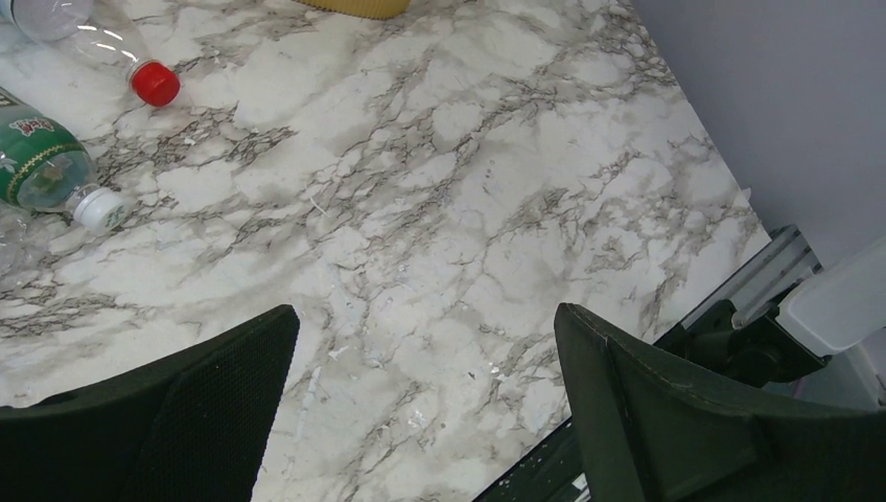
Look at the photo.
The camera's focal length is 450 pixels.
Q1. Scanning the photo from top to bottom, which of the red cap at (155, 83) or the white cap at (102, 209) would you reach first?
A1. the red cap

Q2. Is the red cap at (155, 83) lost if only the right half of the frame is kept?
A2. yes

Q3. When packing items in order from the camera's right side to its left side, would the gripper be packed after the red cap at (155, 83)?
A3. no

Q4. Measuring in pixels up from the bottom edge of the photo, is the bottle at (47, 166) at a lesser height than the red cap at (155, 83)?
A4. yes

Q5. Which way should the white cap at (102, 209) slide to get farther from the centre of the photo, right or left?
A5. left

